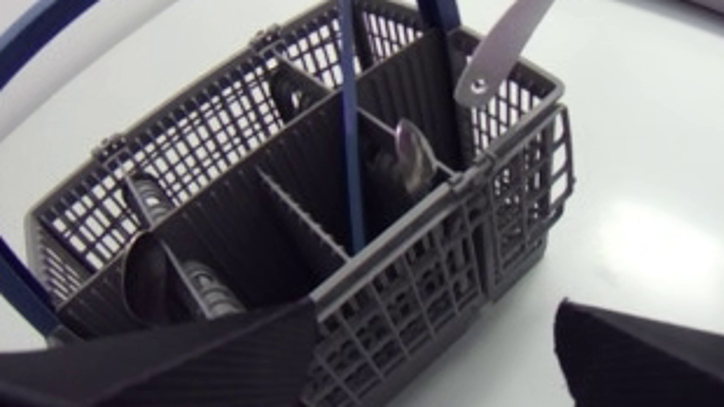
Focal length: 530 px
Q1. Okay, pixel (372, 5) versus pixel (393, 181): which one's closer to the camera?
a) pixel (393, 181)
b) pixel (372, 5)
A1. a

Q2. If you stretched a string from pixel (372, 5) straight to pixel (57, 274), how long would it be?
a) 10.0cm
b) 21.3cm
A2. b

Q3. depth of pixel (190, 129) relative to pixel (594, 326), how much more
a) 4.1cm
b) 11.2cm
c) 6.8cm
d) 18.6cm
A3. d

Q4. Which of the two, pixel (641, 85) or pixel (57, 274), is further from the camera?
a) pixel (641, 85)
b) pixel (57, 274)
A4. a

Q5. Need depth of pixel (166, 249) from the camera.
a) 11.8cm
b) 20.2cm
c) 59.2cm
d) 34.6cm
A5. b

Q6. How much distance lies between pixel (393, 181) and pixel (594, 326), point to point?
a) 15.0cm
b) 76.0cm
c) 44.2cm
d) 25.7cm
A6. a

